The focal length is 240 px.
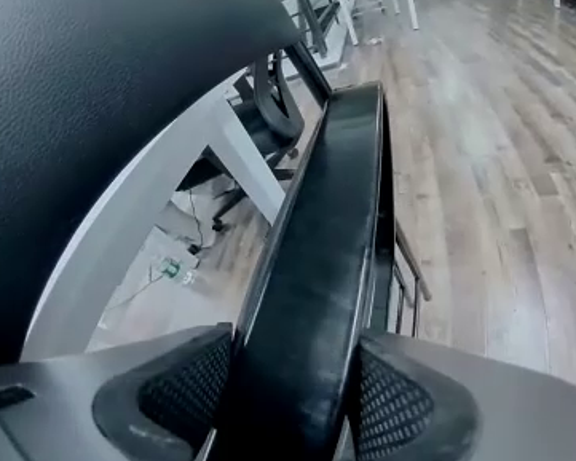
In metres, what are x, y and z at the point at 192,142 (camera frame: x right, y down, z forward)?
(-0.125, -0.113, 0.287)

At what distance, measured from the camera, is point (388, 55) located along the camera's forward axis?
173.9 cm

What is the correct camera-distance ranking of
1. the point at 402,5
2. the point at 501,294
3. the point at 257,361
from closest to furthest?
the point at 257,361, the point at 501,294, the point at 402,5

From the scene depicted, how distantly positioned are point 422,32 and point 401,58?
735 mm

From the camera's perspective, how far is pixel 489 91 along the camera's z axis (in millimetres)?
1022

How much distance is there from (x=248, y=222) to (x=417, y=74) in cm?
157.1

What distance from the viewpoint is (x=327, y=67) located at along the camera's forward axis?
199.0 centimetres

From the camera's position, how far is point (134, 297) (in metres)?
1.268

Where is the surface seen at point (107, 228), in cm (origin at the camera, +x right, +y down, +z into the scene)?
(-16.3, 0.2, 18.8)

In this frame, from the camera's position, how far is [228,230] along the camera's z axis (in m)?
1.274

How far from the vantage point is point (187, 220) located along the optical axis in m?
1.095

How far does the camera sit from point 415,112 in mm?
1177

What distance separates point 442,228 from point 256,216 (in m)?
0.868

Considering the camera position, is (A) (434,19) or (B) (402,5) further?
(B) (402,5)

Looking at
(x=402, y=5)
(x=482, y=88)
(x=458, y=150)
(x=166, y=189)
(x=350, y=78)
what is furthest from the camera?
(x=402, y=5)

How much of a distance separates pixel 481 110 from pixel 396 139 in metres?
0.513

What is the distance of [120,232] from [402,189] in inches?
39.40

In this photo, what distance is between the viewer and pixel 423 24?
75.42 inches

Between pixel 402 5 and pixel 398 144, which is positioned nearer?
pixel 398 144

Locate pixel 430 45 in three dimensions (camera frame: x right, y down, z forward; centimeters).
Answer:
(127.8, -161.1, 158.4)

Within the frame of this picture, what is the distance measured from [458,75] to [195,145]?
1799mm

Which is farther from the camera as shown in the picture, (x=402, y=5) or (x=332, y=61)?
(x=402, y=5)

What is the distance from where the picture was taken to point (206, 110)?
295 millimetres
